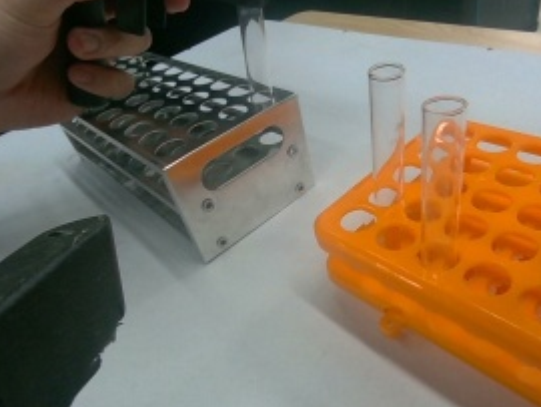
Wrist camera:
Question: To pick up the test tube seen at (385,75), how wide is it across in millimetres?
Answer: Around 14 mm across.

Question: Quick question, how long is the test tube seen at (385,75) in millimetres?
Answer: About 69 mm.

Question: distance the orange rack seen at (473,307) and the test tube seen at (385,75)
[millimetres]
Answer: The distance is about 99 mm.

